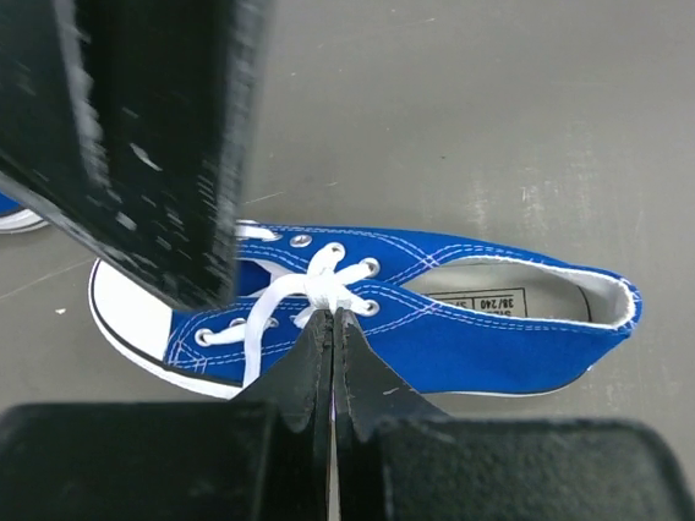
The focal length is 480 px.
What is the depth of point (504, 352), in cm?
20.1
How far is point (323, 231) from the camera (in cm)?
21.0
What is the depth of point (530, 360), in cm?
19.9
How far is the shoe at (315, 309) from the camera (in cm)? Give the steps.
Physical span ≈ 24.2 cm
Endpoints: (92, 312), (640, 305)
Span in the image = √((640 − 92)² + (312 − 305)²) = 548 px
Depth = focal length × physical span / span in the image = 480 × 24.2 / 548 = 21.2 cm
